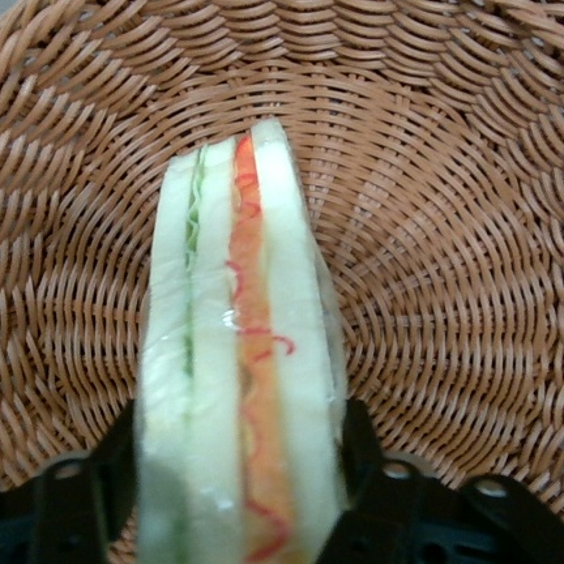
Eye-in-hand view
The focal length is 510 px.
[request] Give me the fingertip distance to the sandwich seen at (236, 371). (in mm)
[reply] Something like 44 mm.
